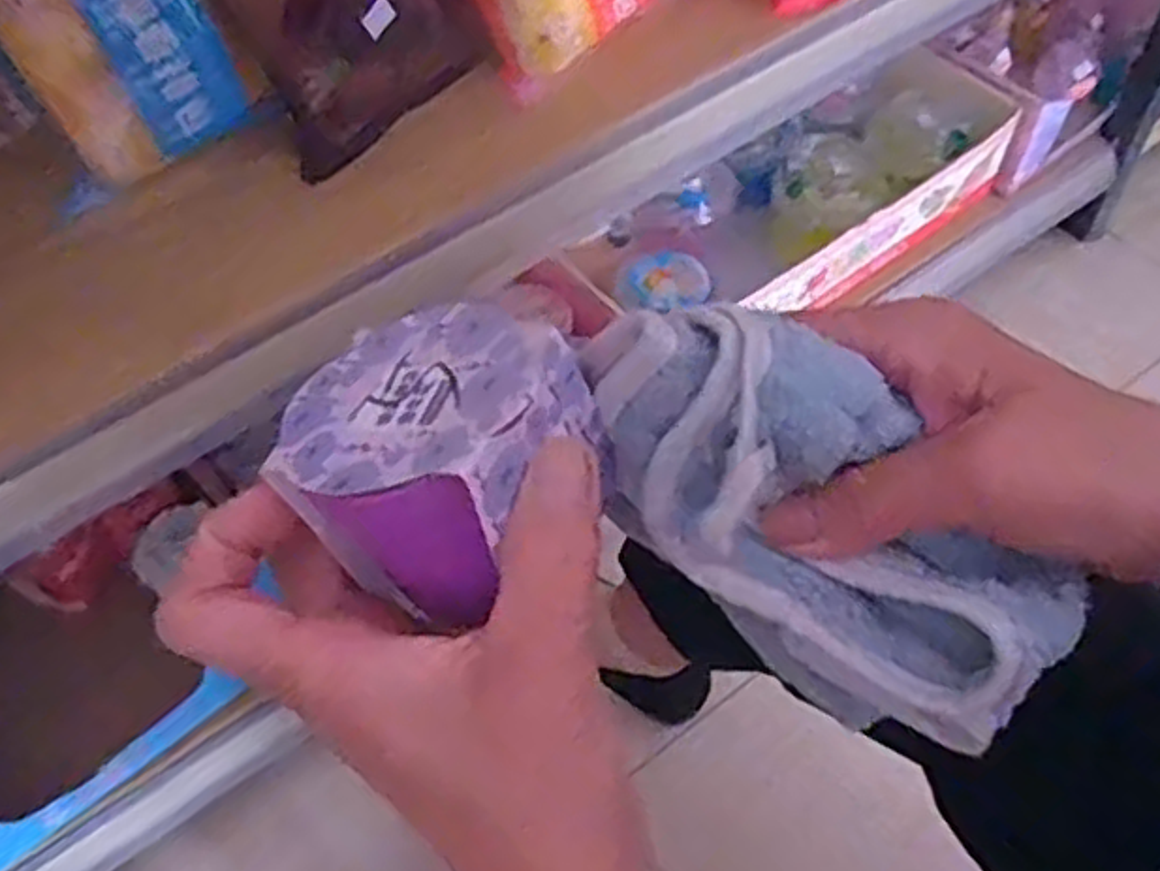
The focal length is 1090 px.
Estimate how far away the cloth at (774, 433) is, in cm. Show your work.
Endpoints: (611, 322), (1014, 715)
Actual span ≈ 14.8 cm
Span in pixels = √((1014 − 611)² + (715 − 322)²) = 563 px
Distance = focal length × actual span ÷ span in pixels = 1090 × 14.8 ÷ 563 = 28.7 cm
